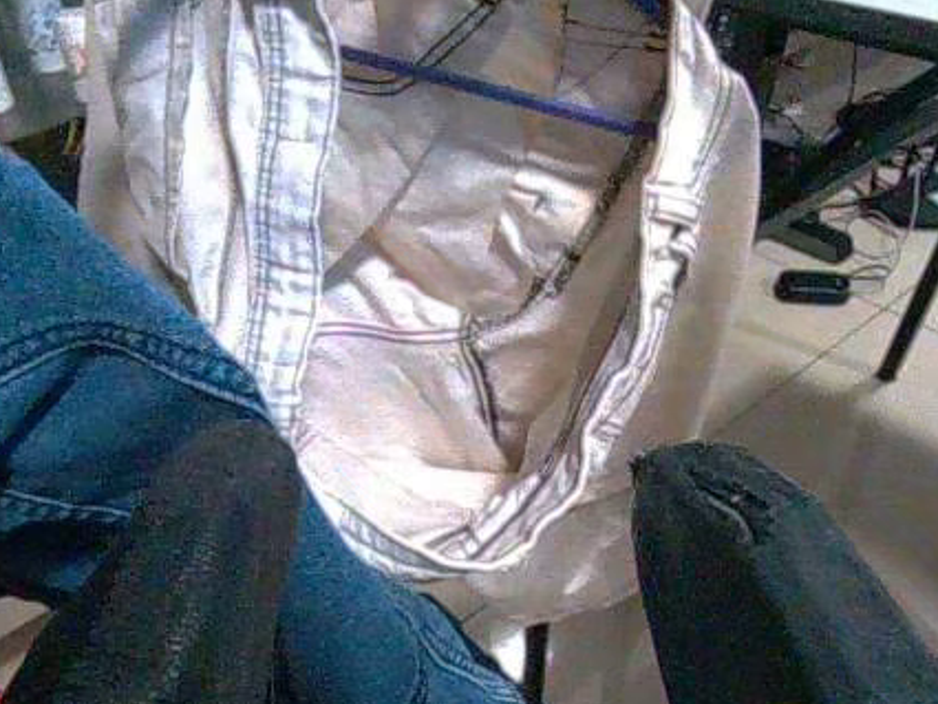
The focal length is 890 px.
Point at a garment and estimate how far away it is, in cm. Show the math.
Location: (473, 296)
Opposite edges: (80, 193), (735, 293)
Apparent size = sqrt((735 - 80)^2 + (293 - 193)^2) = 663 px
Actual size ≈ 33.9 cm
Depth = focal length * actual size / apparent size = 890 * 33.9 / 663 = 45.5 cm
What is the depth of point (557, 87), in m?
0.411
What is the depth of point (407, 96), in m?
0.437
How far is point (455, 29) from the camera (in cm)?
41.1
